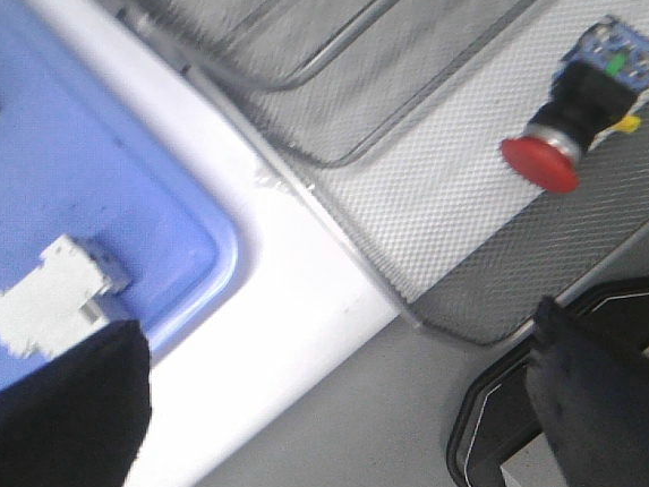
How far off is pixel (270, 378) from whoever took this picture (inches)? 14.7 inches
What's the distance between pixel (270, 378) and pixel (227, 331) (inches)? 1.7 inches
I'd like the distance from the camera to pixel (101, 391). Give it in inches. 3.2 inches
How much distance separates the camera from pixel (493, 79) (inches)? 14.4 inches
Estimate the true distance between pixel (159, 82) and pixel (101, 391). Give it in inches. 13.6 inches
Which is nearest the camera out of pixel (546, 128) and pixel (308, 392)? pixel (546, 128)
